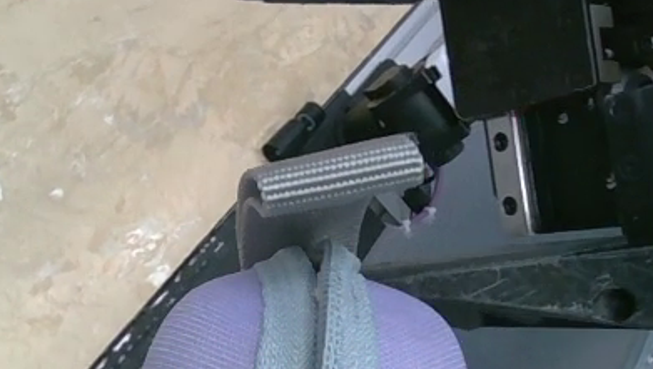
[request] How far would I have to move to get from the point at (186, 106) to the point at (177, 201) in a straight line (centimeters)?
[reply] Approximately 9 cm.
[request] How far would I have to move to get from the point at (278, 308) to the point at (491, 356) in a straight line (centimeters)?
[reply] Approximately 70 cm.
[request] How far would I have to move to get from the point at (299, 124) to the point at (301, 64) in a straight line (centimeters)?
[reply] Approximately 7 cm.
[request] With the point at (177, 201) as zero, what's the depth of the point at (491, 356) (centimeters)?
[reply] The point at (491, 356) is 13 cm farther back.
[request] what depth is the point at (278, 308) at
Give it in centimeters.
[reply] It's 8 cm away.
